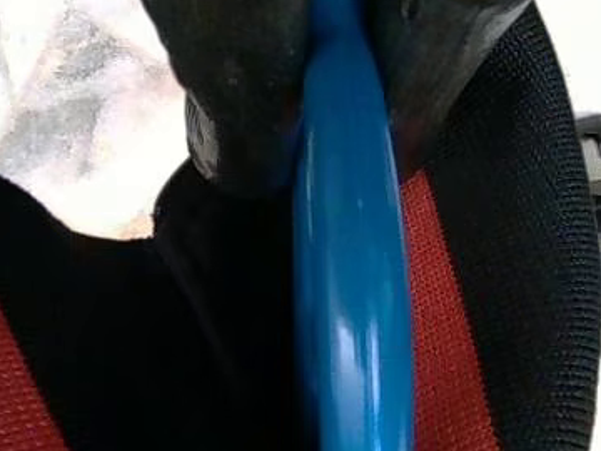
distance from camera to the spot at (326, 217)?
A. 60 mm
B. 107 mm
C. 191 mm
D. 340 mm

A

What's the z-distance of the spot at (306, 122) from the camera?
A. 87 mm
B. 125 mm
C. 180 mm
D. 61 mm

D

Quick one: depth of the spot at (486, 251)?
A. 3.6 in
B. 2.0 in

A

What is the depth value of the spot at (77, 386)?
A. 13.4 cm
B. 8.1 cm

B

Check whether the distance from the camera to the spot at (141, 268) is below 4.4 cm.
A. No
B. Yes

A

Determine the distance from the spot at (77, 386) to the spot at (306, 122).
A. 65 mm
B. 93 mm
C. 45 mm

C

